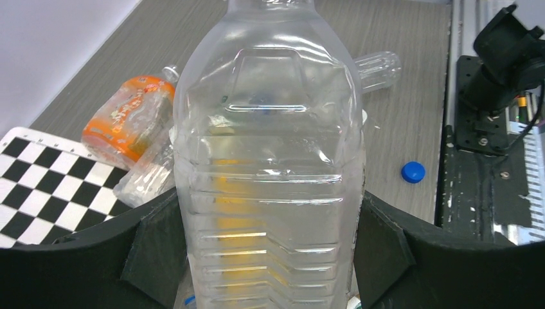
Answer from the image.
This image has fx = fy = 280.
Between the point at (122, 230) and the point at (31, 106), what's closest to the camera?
point at (122, 230)
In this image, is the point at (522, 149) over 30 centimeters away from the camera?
yes
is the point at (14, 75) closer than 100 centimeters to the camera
yes
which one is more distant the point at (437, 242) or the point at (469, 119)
point at (469, 119)
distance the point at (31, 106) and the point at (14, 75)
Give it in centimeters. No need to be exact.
6
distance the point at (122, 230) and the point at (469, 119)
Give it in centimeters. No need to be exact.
51
